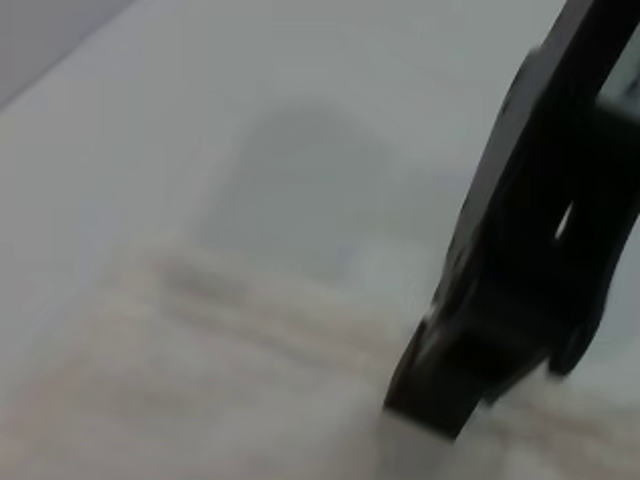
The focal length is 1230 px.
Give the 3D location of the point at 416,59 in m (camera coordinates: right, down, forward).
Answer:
(0.033, -0.062, 0.419)

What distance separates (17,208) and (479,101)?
15.2 centimetres

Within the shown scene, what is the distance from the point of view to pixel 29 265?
0.375m

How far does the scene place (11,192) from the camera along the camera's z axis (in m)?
0.403

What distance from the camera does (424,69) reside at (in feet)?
1.357

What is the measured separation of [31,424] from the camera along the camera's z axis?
12.82 inches

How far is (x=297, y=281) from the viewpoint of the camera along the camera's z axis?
13.66 inches

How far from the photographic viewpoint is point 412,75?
41.3cm

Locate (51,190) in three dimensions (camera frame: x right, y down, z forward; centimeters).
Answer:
(-8.7, -1.6, 40.0)

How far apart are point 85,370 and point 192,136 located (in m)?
0.103

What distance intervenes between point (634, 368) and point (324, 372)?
0.079 metres

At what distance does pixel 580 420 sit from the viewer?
29.5 centimetres

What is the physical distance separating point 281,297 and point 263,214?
0.038 metres

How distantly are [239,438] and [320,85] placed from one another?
150 millimetres

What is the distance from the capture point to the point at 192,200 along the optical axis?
38.4 centimetres

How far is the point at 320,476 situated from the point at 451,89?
0.157 m

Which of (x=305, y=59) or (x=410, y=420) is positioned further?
(x=305, y=59)

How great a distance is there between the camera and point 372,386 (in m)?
0.314

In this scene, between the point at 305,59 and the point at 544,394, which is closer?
the point at 544,394

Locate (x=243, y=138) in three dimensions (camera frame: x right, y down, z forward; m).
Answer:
(-0.025, -0.034, 0.403)

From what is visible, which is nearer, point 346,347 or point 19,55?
point 346,347
